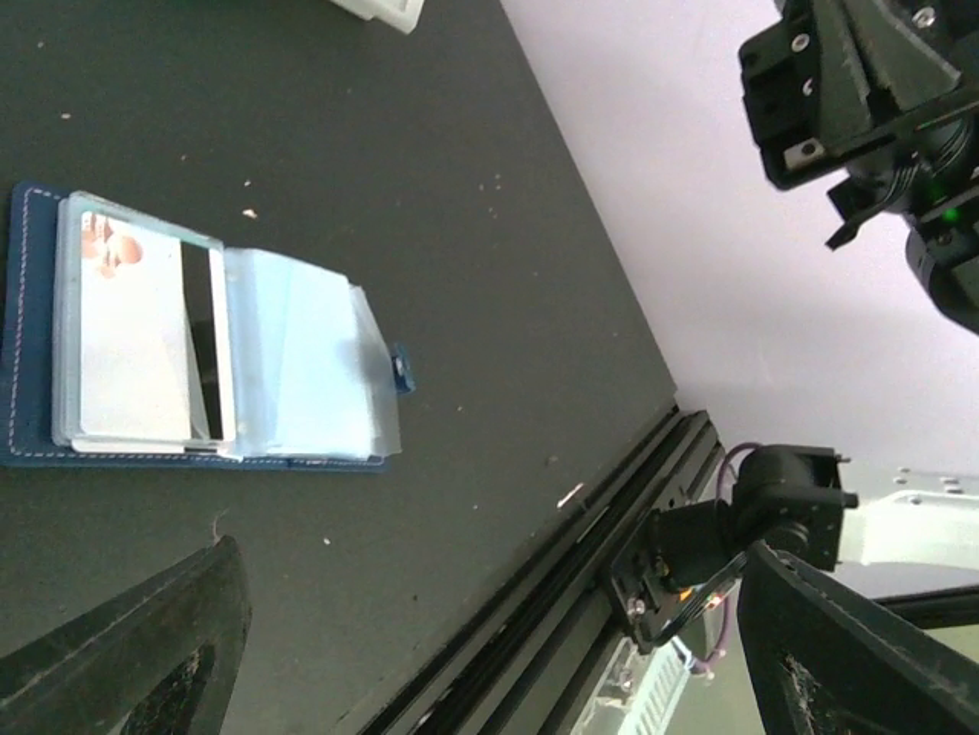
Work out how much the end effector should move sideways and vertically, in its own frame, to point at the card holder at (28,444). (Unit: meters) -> The gripper should go 0.144 meters to the left and 0.028 meters down.
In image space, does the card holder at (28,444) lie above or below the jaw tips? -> In the shot, the card holder at (28,444) is above the jaw tips.
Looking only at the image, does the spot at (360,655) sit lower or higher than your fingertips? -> The spot at (360,655) is lower in the image.
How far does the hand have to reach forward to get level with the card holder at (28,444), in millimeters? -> 81 millimeters along the approach axis.
